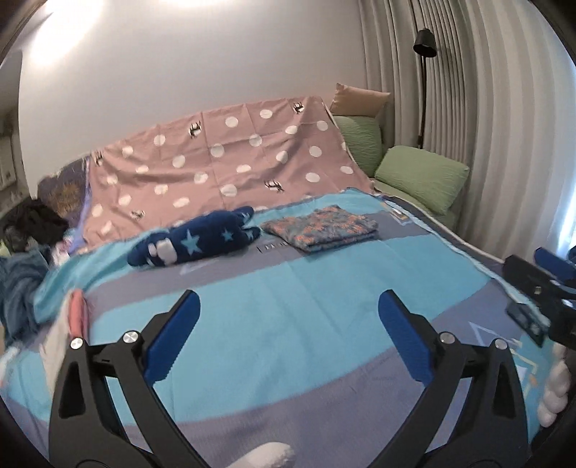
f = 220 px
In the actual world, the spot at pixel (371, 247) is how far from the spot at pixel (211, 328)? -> 14.9 inches
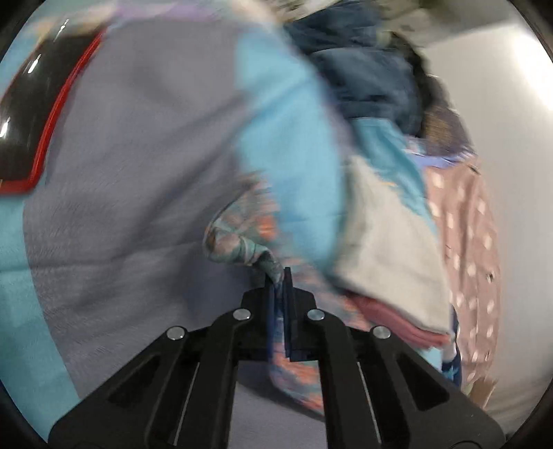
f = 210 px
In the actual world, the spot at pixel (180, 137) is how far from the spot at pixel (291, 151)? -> 4.6 inches
